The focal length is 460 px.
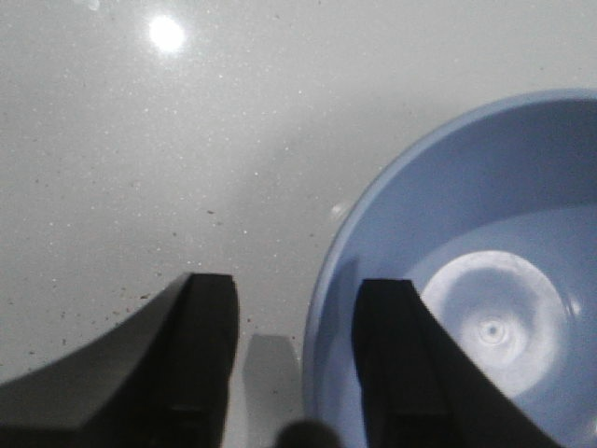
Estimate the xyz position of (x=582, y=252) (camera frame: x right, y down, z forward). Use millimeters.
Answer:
(95, 17, 155)

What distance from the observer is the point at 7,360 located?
0.522 ft

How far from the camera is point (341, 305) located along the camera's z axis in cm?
12.1

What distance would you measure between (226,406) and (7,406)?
38mm

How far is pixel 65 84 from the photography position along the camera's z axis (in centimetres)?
16.9

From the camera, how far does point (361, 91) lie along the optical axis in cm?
17.2

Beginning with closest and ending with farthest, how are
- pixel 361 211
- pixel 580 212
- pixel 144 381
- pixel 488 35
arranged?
1. pixel 144 381
2. pixel 361 211
3. pixel 580 212
4. pixel 488 35

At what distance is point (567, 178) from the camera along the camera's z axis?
0.466 feet

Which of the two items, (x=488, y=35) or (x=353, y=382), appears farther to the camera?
(x=488, y=35)

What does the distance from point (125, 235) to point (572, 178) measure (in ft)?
0.489

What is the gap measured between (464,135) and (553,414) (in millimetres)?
108

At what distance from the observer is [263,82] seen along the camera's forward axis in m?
0.171

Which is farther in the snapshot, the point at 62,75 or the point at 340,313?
the point at 62,75

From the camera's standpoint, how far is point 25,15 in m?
0.171

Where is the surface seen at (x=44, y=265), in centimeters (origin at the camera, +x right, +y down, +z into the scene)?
(-9.0, 2.2, 16.3)

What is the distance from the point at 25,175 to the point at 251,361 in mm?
104

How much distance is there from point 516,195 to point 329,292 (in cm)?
7.8

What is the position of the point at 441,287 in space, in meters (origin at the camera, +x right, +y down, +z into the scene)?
(0.051, 0.030, 0.164)

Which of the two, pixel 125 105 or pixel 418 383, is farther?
pixel 125 105

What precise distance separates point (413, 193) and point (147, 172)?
9.5cm

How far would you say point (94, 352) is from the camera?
0.078 m

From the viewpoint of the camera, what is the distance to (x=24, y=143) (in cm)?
16.7

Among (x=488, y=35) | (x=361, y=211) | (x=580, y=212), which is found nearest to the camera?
(x=361, y=211)
